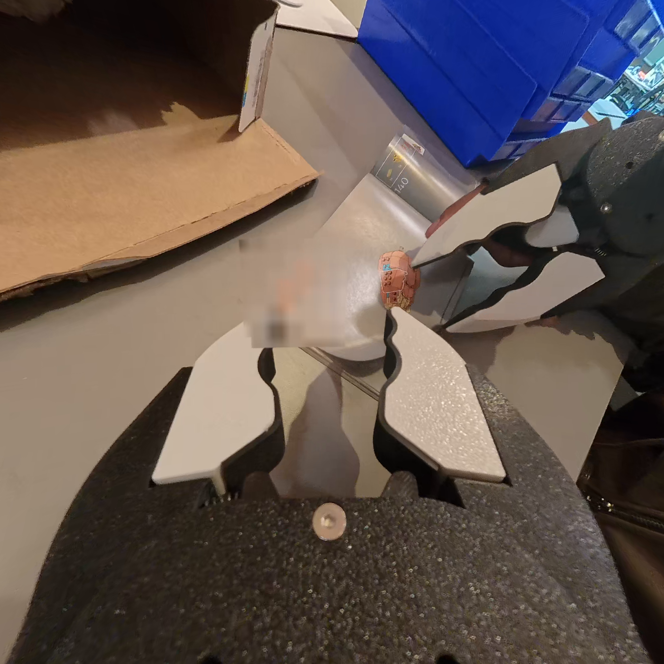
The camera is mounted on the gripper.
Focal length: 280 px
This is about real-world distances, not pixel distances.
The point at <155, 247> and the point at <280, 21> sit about thirty-eight centimetres from each other.
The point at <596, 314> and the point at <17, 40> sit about fifty-eight centimetres from each other.
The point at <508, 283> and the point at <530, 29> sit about twenty-five centimetres from each other.
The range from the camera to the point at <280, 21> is thirty-four centimetres.
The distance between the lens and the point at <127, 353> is thirteen centimetres.
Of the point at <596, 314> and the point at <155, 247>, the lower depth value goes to the point at <155, 247>.
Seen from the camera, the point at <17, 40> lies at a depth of eighteen centimetres.
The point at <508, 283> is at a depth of thirty centimetres.
